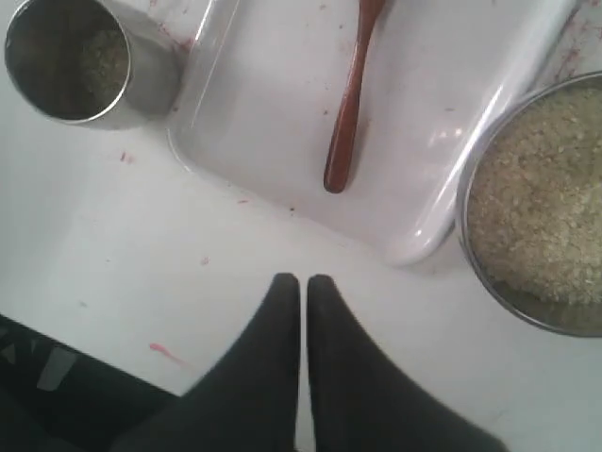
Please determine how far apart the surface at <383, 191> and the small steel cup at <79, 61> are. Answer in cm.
20.2 cm.
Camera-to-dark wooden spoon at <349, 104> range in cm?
29.3 cm.
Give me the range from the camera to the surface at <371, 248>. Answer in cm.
31.1 cm.
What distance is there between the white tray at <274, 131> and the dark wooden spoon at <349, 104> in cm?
5.3 cm.
